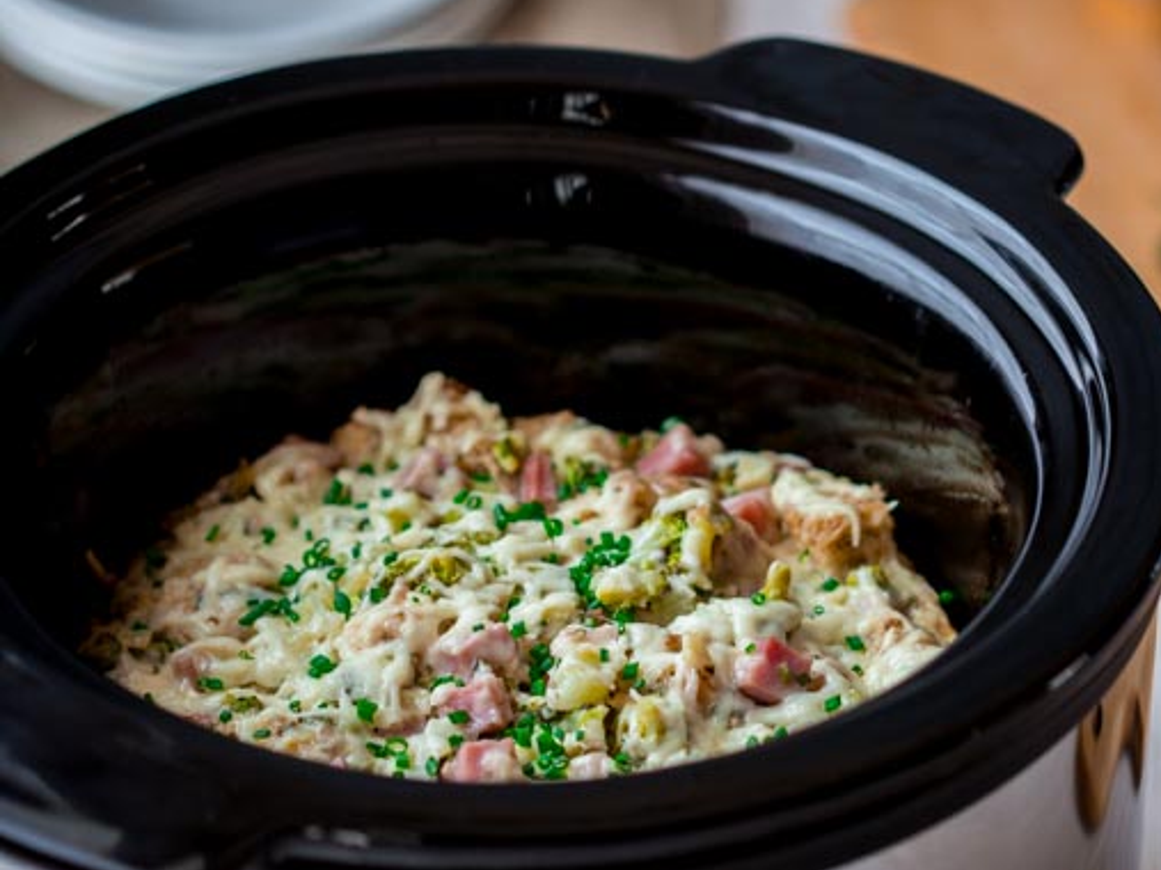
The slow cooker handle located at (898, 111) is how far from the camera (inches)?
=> Somewhere near 39.2in.
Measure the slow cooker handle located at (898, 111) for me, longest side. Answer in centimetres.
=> That's around 10.6cm.
